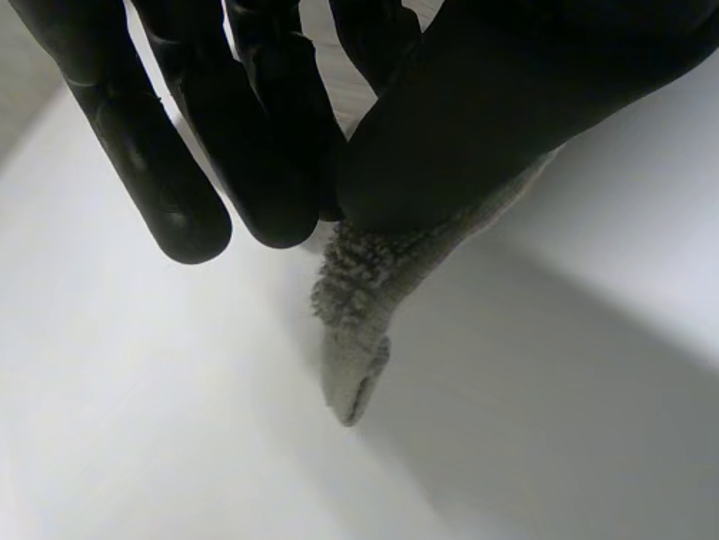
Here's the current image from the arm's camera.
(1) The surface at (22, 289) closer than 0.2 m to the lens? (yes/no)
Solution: no
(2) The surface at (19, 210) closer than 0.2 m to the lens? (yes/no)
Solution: no
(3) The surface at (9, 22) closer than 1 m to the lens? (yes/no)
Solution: yes
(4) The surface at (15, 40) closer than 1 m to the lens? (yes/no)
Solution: yes
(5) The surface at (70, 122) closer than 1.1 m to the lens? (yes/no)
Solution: yes
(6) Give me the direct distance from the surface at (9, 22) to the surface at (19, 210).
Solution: roughly 19.8 cm
